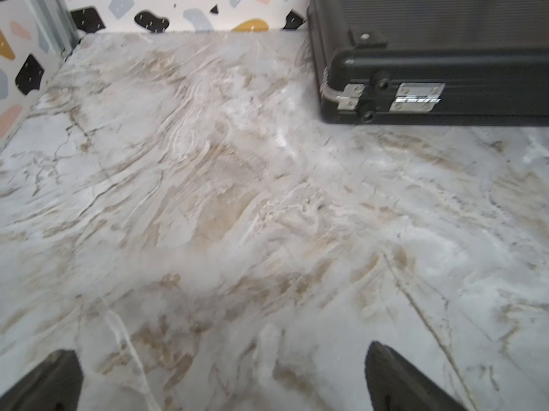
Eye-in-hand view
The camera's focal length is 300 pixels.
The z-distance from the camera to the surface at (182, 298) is 0.182 metres.
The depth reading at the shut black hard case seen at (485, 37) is 0.253 metres.
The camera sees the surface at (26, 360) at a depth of 0.153 metres.
